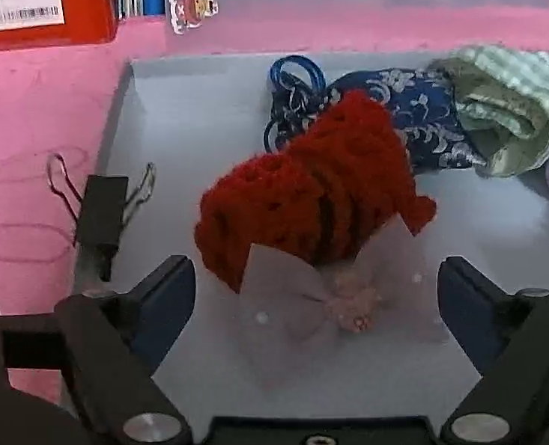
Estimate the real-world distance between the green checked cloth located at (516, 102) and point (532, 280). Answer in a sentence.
In the real scene, the green checked cloth located at (516, 102) and point (532, 280) are separated by 0.078 meters, point to point.
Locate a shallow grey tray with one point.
(143, 108)
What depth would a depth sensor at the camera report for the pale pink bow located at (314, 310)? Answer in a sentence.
From where the picture was taken, the pale pink bow located at (314, 310) is about 0.182 meters away.
